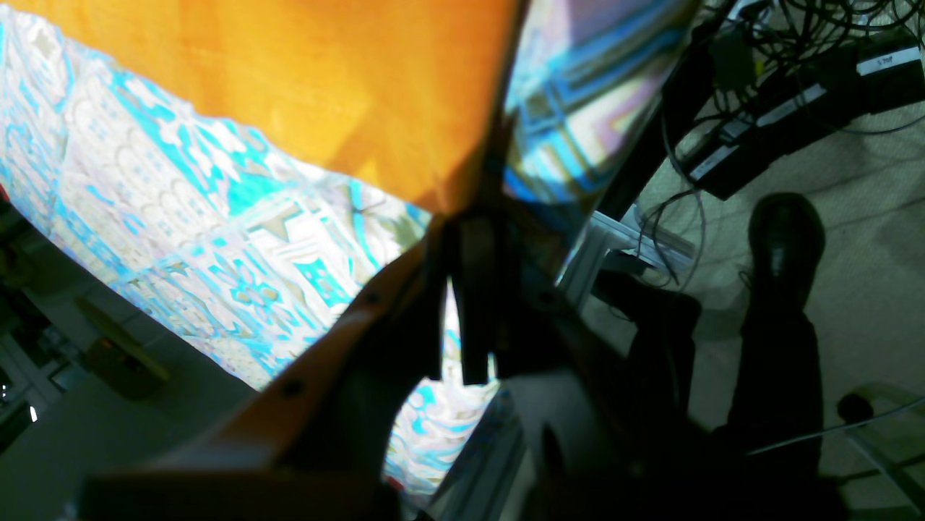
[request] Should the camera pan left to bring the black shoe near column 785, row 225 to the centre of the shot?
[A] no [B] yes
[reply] [A]
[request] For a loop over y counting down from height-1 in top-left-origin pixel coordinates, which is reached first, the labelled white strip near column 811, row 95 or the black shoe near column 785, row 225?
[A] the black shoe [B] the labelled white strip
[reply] [A]
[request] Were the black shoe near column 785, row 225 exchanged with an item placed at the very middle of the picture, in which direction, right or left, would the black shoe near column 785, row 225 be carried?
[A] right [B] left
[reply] [B]
